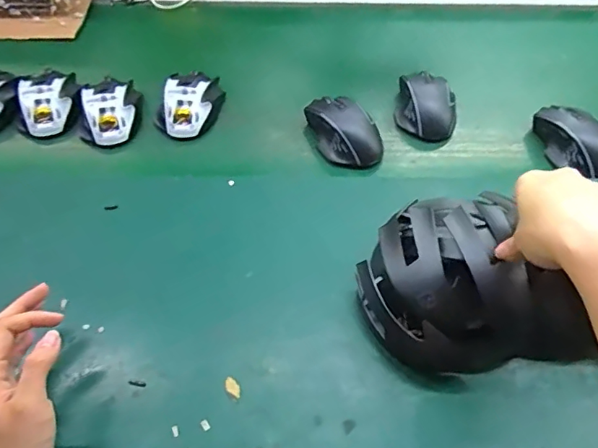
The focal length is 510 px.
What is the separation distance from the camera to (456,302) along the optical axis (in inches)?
16.51

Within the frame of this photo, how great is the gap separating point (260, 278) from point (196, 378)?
11.3cm

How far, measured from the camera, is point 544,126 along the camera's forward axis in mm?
618

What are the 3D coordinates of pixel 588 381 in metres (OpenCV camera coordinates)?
(0.244, 0.133, 0.432)

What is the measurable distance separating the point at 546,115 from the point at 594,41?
0.369 meters

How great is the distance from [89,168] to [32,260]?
133 millimetres

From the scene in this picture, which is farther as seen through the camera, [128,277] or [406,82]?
[406,82]

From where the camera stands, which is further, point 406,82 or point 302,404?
point 406,82

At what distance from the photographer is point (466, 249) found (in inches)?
17.05

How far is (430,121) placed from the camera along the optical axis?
0.631 m

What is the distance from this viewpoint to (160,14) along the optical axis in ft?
2.717

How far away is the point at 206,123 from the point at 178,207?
133 millimetres

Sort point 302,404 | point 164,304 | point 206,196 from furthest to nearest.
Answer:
point 206,196 > point 164,304 > point 302,404

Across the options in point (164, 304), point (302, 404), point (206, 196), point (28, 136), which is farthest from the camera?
point (28, 136)

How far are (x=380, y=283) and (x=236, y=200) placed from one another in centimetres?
20.2

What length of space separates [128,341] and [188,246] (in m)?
0.117

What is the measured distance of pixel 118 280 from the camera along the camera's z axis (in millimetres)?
500

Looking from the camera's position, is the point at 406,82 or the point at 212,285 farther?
the point at 406,82

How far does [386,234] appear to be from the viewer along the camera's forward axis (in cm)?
47.5

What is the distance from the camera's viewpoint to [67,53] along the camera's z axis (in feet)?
2.584

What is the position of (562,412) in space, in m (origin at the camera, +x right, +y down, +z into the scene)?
(0.213, 0.152, 0.413)

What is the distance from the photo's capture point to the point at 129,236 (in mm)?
535

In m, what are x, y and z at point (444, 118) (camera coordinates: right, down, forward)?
(0.180, -0.130, 0.634)
